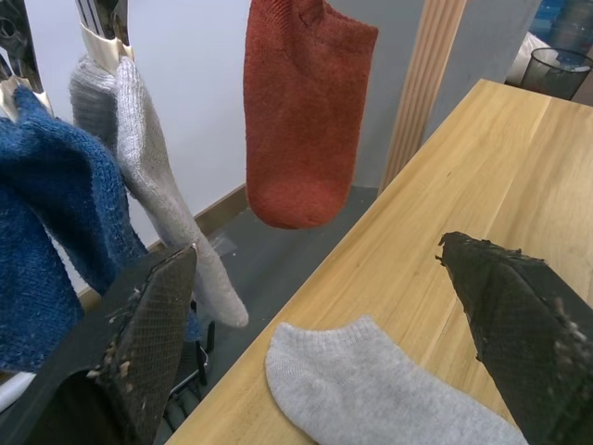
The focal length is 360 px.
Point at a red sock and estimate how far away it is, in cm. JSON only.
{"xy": [308, 53], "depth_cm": 21.8}
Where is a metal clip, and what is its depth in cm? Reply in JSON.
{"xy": [15, 30], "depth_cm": 11.6}
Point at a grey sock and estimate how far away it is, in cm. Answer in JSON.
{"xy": [343, 384], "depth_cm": 21.4}
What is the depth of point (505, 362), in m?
0.077
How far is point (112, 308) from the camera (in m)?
0.066
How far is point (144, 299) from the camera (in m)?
0.068
